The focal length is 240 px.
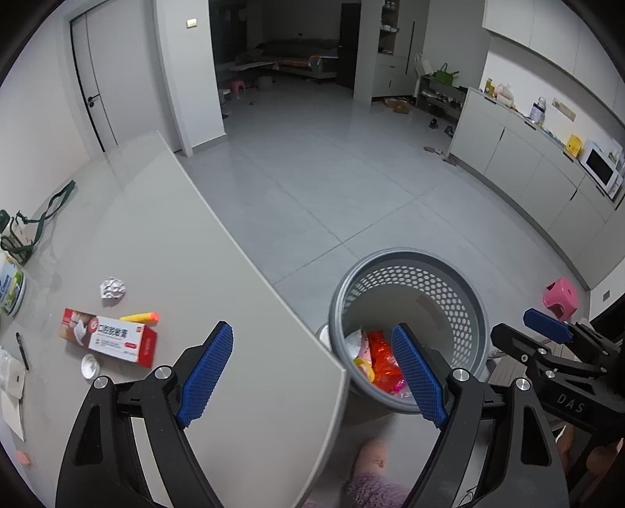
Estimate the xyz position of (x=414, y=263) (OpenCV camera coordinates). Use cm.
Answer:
(17.8, 0.3, 39.5)

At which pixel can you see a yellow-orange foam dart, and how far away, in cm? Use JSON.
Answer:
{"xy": [141, 317], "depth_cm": 26.4}

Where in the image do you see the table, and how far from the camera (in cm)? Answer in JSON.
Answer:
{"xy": [234, 313], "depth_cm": 29.2}

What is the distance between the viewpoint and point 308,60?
3288mm

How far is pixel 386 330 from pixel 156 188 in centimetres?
63.1

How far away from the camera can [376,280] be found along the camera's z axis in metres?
0.42

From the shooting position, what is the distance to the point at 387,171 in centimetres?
177.1

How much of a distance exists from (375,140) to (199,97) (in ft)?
5.67

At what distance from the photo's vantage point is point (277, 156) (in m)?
1.86

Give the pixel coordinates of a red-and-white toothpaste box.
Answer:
(109,338)

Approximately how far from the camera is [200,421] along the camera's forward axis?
20.8 cm

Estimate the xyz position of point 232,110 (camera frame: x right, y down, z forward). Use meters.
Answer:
(-1.101, -2.073, 2.678)

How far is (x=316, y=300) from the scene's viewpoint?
111.4cm

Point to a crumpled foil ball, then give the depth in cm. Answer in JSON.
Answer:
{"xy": [112, 288], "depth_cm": 27.6}

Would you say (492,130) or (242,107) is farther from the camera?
(242,107)

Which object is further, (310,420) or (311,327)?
(311,327)

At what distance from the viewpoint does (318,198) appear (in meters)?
1.54

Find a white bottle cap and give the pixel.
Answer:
[90,366]

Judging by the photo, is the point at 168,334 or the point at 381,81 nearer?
the point at 168,334

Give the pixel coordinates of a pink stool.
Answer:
(561, 299)

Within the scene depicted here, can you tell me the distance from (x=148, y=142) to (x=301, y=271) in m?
0.92

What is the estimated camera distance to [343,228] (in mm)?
1387

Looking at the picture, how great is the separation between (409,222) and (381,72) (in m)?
2.61
